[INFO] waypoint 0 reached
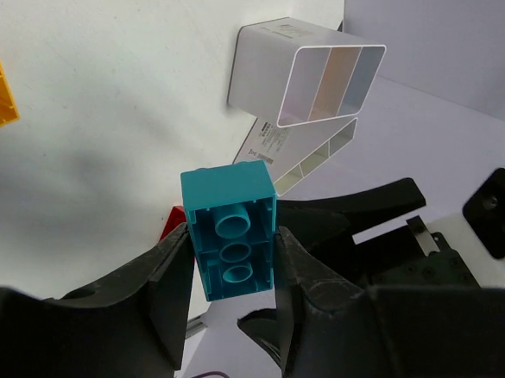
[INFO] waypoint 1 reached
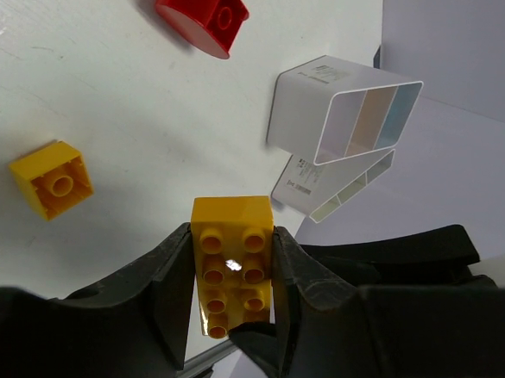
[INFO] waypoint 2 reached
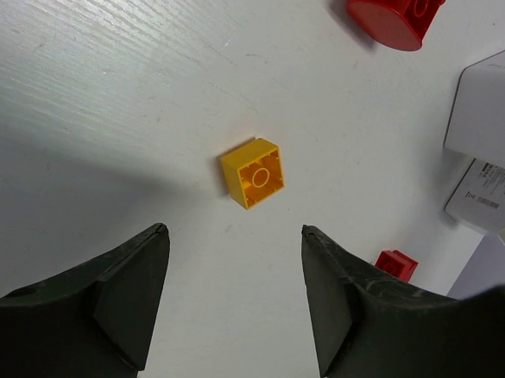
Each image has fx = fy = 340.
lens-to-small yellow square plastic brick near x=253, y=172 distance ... 8 inches
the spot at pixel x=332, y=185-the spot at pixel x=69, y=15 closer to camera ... the spot at pixel x=69, y=15
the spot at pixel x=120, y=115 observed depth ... 7 inches
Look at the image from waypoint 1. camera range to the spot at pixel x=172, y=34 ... 9 inches
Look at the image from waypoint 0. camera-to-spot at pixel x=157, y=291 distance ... 3 inches
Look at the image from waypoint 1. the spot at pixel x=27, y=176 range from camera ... 7 inches
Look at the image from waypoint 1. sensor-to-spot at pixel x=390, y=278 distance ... 7 inches
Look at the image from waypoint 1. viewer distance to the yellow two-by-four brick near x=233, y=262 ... 5 inches
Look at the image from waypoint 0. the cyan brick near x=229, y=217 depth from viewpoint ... 5 inches
